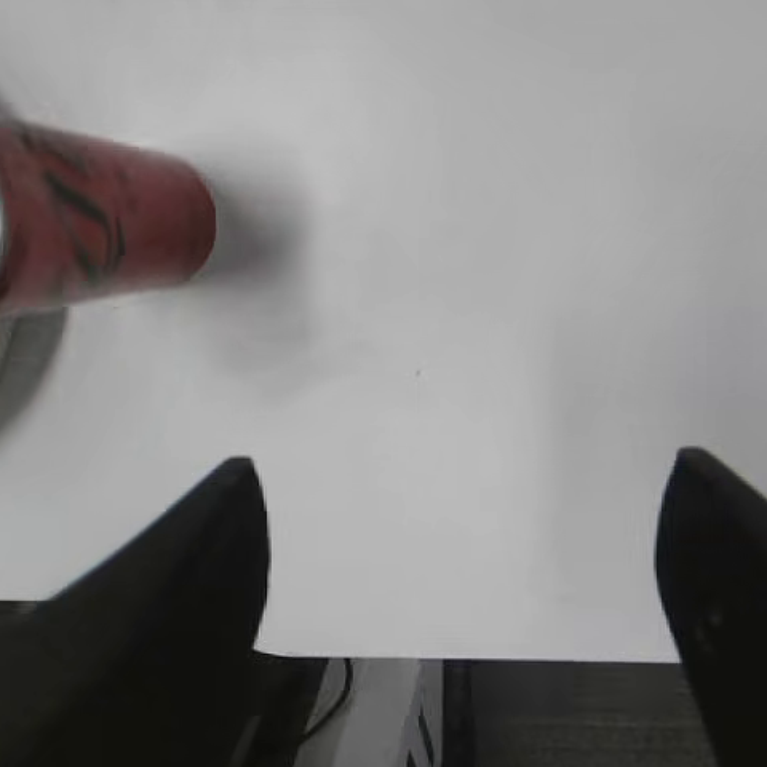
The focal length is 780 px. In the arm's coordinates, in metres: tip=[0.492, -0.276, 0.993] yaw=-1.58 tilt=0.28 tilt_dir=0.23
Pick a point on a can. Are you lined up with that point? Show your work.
Can: at (72, 216)
Where the gripper would land: (491, 337)
Error right in the picture ~ -0.115 m
Error up in the picture ~ 0.048 m
Picture right, in the arm's axes = (cos(yaw), sin(yaw)) = (cos(-1.58), sin(-1.58)) = (-0.009, -1.000)
Picture up, in the arm's axes = (-sin(yaw), cos(yaw)) = (1.000, -0.009)
Move = error right * picture right + error up * picture up = -0.115 * (-0.009, -1.000) + 0.048 * (1.000, -0.009) = (0.049, 0.115) m
New position = tip + move = (0.492, -0.276) + (0.049, 0.115) = (0.541, -0.161) m
Distance to move = sqrt(0.049**2 + 0.115**2) = 0.125 m
Lined up (within 0.02 m)? 0.125 >= 0.02, so no
